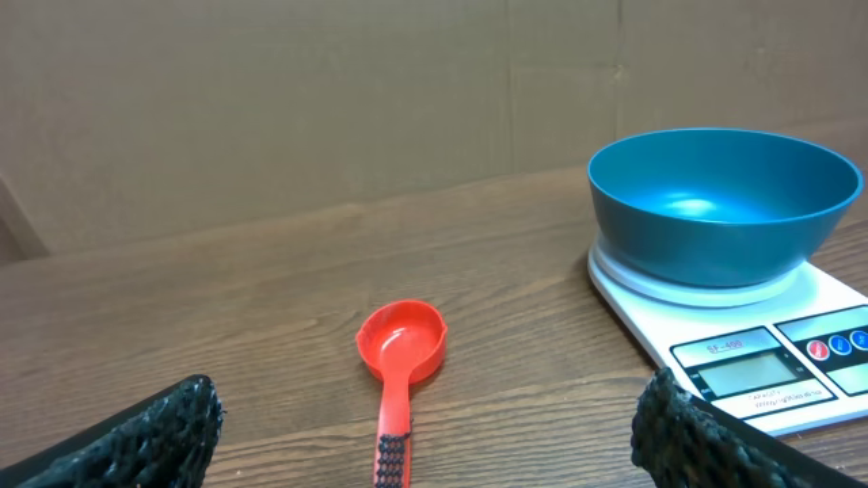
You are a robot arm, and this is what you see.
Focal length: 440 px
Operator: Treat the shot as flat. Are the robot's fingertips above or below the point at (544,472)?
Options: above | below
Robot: above
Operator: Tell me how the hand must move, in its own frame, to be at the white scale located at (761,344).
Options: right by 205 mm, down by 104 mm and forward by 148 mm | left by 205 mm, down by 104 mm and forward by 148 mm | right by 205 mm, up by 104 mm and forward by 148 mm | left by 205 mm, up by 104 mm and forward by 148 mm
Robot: right by 205 mm, down by 104 mm and forward by 148 mm
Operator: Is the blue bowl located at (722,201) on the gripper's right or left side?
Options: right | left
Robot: right
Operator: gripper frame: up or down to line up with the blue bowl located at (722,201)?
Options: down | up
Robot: down
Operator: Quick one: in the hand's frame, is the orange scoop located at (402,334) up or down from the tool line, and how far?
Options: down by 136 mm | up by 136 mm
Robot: down by 136 mm
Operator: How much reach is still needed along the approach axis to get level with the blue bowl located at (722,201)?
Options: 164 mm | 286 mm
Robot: 286 mm
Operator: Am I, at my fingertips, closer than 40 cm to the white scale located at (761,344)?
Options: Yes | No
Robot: Yes
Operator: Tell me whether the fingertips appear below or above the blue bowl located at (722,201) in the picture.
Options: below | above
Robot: below
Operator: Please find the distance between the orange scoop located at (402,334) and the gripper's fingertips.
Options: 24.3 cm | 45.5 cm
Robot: 24.3 cm
